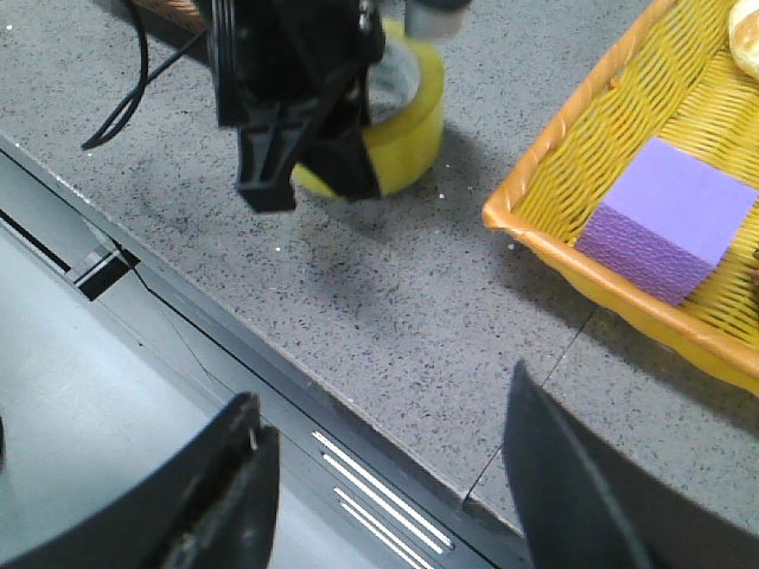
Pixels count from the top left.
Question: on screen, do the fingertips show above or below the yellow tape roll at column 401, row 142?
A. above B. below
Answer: B.

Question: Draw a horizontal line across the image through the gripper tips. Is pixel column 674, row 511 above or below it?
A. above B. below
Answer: B.

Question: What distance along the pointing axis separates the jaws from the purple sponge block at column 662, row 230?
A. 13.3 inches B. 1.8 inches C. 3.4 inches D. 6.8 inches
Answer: D.

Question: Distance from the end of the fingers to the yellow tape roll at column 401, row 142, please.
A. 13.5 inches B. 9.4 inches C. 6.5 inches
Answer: B.

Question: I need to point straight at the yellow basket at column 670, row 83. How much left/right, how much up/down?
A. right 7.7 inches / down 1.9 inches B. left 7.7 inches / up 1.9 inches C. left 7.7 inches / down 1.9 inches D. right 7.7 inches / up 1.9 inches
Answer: D.

